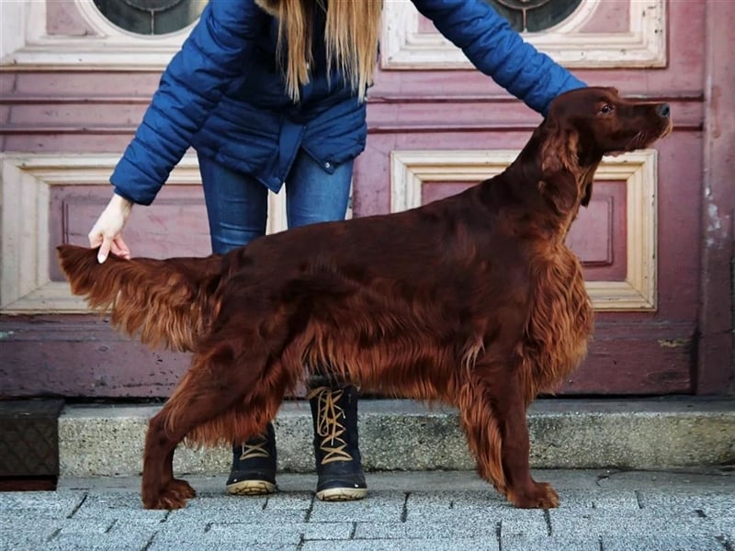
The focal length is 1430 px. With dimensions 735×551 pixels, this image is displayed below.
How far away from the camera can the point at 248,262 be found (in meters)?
3.88

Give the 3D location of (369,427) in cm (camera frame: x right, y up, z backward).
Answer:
(1, -49, -467)

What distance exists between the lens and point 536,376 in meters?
3.91

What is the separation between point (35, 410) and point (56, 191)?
81 centimetres

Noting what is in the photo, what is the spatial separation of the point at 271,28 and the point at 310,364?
0.92m

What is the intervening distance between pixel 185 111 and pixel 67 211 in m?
1.45

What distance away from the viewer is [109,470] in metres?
4.73

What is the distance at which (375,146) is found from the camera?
16.7 ft

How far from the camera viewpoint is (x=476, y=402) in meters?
3.87

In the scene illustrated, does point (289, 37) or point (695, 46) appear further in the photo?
point (695, 46)

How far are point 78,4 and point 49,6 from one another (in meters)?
0.10

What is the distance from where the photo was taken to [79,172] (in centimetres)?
511

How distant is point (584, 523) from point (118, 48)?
2.53 m

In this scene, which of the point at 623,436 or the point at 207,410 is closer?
the point at 207,410

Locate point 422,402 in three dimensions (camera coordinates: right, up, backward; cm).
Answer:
(16, -37, -421)

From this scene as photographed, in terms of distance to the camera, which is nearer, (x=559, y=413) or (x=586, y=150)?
(x=586, y=150)

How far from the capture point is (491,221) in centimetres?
388

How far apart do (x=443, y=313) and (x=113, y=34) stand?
1.93 m

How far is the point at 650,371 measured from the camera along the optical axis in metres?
5.02

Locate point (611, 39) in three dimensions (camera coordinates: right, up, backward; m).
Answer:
(0.87, 0.84, -5.10)

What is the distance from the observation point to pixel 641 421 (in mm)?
4664
